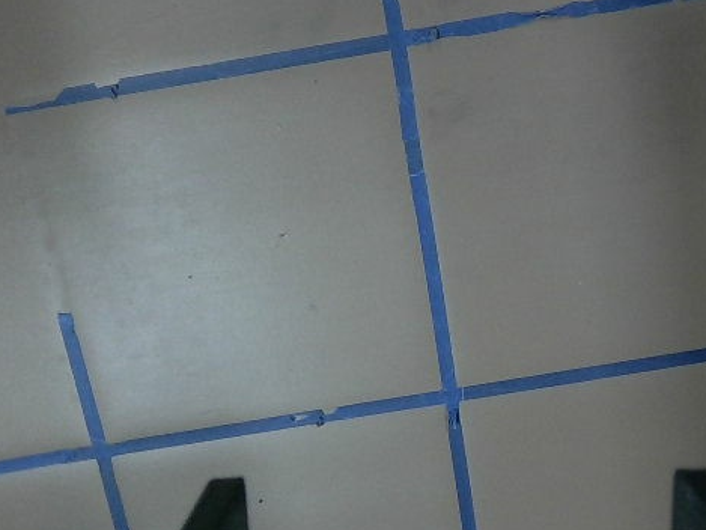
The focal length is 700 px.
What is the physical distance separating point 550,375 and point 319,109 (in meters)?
0.237

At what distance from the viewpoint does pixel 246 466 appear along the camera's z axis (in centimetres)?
50.4

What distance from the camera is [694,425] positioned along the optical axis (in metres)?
0.480

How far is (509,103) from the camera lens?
434mm

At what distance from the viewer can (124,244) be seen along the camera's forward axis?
46.9cm

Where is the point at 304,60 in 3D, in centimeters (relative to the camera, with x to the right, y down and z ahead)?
(-3.0, -12.7, 43.4)

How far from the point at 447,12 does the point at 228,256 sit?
210 mm

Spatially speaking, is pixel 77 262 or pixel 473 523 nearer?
pixel 77 262

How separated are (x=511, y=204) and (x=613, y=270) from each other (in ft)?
0.272

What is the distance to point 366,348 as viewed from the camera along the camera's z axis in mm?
478

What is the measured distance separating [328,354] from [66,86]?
0.783 feet

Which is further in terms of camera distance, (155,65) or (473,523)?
(473,523)

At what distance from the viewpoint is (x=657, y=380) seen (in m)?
0.473

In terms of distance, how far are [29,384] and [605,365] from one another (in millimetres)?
393

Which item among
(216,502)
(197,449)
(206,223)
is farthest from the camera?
(197,449)

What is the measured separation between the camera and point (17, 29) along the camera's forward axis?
17.29 inches

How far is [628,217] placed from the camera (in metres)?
0.447

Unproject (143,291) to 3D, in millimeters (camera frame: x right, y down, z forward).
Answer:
(-138, 17, 476)

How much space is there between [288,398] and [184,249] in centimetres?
12.3

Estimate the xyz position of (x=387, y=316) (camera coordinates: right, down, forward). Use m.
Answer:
(0.023, 0.035, 0.472)

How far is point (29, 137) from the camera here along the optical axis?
0.455 m

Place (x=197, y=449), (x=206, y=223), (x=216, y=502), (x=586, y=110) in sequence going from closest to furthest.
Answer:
(x=216, y=502)
(x=586, y=110)
(x=206, y=223)
(x=197, y=449)
